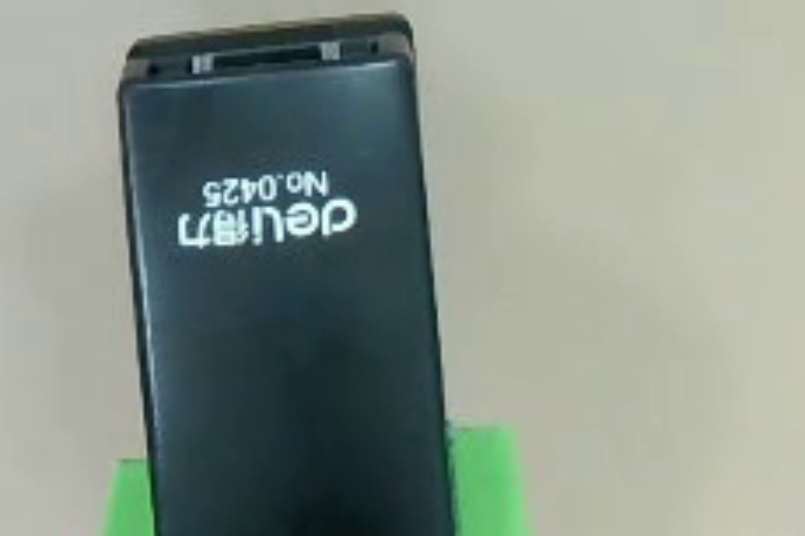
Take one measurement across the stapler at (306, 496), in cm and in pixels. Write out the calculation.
Physical span ≈ 2.8 cm
Edges: (153, 509), (449, 484)
Apparent span = √((449 − 153)² + (509 − 484)²) = 297 px
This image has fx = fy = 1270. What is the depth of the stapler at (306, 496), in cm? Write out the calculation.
Depth = focal length × physical span ÷ apparent span = 1270 × 2.8 ÷ 297 = 12.0 cm
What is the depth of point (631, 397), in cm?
40.0
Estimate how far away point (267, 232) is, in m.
0.115
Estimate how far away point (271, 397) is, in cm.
11.5
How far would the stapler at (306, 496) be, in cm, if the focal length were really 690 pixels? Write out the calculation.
Depth = focal length × physical span ÷ apparent span = 690 × 2.8 ÷ 297 = 6.5 cm
